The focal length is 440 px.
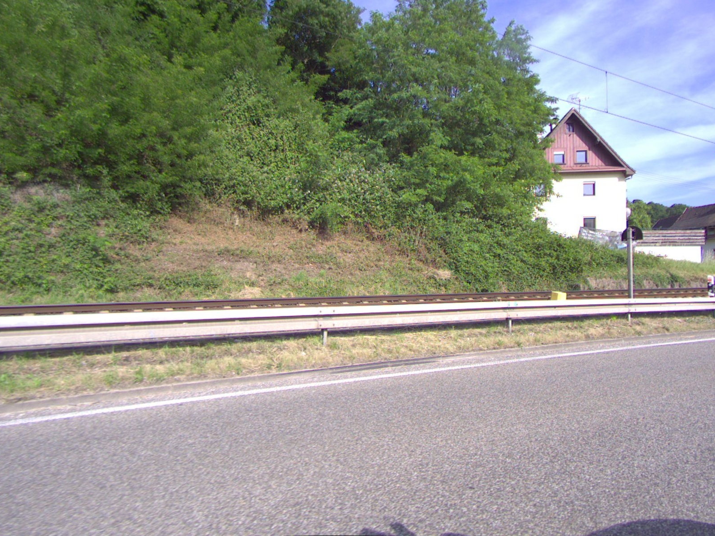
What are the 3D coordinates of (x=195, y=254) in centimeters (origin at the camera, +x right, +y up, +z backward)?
(-521, 41, -1396)

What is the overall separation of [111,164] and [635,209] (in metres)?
66.4

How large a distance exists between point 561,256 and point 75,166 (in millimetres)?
19514

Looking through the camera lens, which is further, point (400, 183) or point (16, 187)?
point (400, 183)

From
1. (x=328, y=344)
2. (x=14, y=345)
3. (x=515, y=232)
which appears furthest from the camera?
(x=515, y=232)

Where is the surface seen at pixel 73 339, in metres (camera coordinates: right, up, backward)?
(-3.42, -0.83, -5.17)

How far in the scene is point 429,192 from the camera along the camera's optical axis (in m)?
19.8

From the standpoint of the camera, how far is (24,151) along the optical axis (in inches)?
466

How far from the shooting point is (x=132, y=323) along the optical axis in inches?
200

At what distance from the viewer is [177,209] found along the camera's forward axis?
51.9ft

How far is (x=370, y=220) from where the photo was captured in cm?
1951

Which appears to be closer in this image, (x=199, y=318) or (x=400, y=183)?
(x=199, y=318)

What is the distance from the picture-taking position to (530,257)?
66.7ft

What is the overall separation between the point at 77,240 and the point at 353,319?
9379 mm

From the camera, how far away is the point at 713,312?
12.5 meters

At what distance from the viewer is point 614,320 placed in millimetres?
10207

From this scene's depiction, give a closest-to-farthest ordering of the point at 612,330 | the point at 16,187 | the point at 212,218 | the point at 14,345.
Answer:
1. the point at 14,345
2. the point at 612,330
3. the point at 16,187
4. the point at 212,218

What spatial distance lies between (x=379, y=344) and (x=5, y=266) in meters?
9.99

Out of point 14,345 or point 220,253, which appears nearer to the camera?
point 14,345

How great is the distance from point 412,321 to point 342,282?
7411 mm

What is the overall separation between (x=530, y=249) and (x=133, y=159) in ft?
56.3

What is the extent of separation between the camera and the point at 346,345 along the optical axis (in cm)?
642

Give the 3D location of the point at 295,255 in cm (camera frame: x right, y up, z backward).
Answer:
(-228, 45, -1591)
